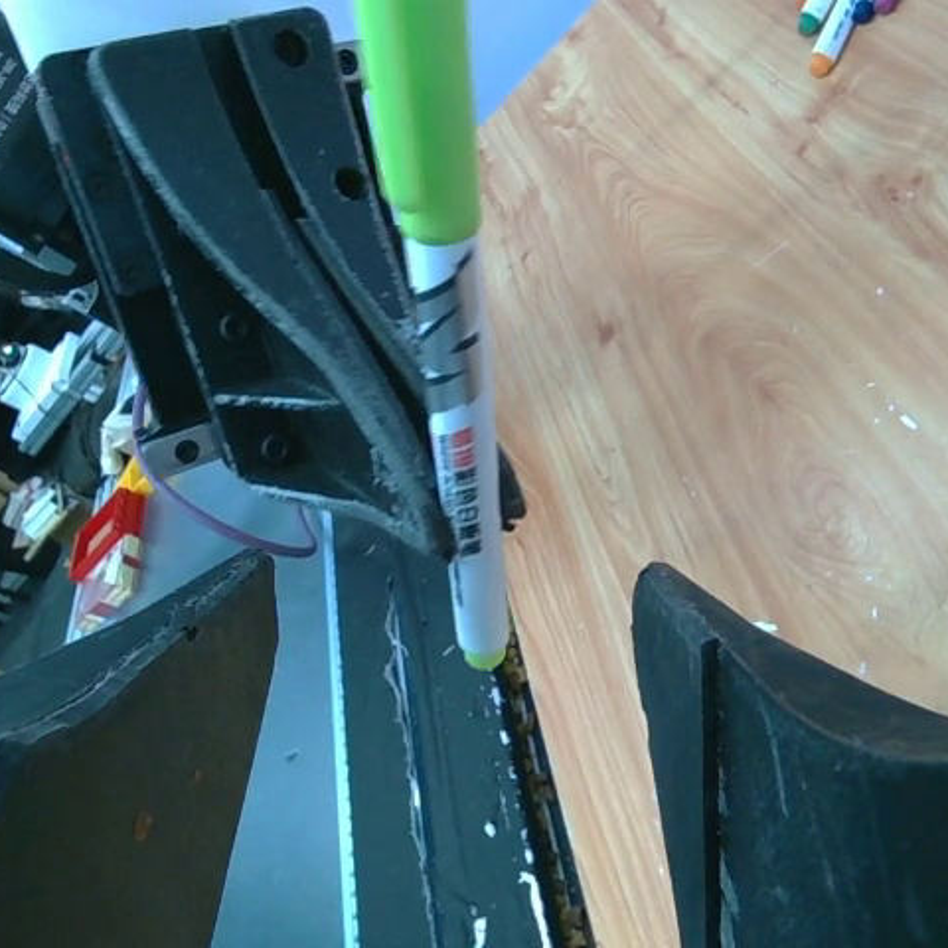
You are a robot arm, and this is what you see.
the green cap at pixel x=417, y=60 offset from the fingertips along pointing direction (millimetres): 9
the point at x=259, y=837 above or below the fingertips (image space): below
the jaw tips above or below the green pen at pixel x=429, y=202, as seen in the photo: below
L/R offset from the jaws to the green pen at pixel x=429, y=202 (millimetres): 1 to the left
